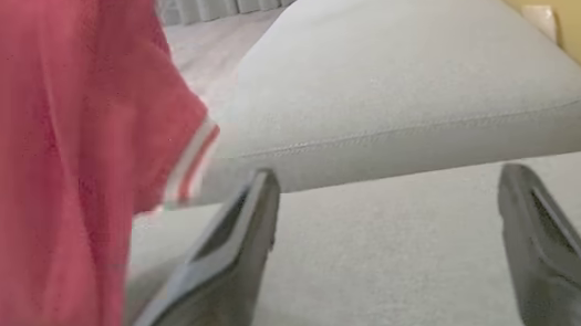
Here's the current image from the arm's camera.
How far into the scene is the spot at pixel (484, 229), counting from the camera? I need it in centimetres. 32.3 centimetres
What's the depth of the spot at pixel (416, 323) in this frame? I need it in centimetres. 26.4 centimetres
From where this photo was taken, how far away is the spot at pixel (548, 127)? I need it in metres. 0.586 metres
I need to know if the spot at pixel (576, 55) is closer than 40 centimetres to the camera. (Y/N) N
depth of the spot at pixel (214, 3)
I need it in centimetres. 387.7 centimetres
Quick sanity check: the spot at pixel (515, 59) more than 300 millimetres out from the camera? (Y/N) Y
